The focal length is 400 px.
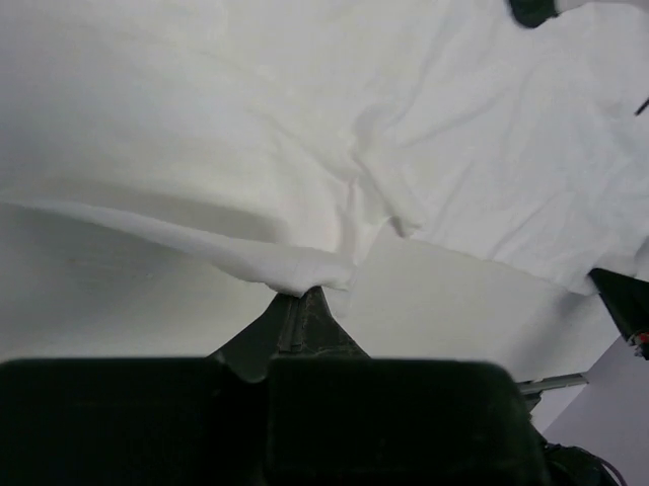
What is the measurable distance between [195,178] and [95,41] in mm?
65

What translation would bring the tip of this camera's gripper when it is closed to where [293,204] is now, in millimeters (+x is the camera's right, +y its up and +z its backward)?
(-7, 40, -67)

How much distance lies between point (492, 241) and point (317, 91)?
0.213 meters

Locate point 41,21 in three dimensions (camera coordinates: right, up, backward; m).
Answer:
(-0.091, 0.074, -0.130)

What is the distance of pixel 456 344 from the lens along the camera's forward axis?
0.405m

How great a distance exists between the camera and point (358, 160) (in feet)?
0.722

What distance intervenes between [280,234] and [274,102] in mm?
73

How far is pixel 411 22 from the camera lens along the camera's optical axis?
7.46 inches

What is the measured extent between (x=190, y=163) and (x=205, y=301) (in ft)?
0.273

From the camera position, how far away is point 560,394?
2.264 feet

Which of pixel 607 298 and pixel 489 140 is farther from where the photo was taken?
pixel 607 298

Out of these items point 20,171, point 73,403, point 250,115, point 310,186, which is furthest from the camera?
point 310,186

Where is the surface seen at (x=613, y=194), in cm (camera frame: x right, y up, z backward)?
(28.9, 5.1, -38.4)

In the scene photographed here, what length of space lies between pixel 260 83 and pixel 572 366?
0.705m

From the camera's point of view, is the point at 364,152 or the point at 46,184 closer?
the point at 46,184

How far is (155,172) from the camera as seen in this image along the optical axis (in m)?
0.174

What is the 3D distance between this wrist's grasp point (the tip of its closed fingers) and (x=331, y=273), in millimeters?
14

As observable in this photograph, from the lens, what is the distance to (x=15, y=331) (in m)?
0.184

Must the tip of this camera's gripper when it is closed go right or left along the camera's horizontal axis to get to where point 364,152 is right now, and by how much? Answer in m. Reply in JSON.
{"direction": "right", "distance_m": 0.032}

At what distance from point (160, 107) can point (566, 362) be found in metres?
0.697

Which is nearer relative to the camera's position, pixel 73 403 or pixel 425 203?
pixel 73 403

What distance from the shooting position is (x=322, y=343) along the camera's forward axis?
0.088 metres

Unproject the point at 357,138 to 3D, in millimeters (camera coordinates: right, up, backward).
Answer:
(22, 58, -212)

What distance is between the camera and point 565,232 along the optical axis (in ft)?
1.244

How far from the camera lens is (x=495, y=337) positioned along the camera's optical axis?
1.441 feet

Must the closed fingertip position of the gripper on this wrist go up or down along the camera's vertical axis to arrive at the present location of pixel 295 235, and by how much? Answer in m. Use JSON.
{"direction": "up", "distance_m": 0.023}

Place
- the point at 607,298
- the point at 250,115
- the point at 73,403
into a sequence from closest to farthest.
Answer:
the point at 73,403, the point at 250,115, the point at 607,298
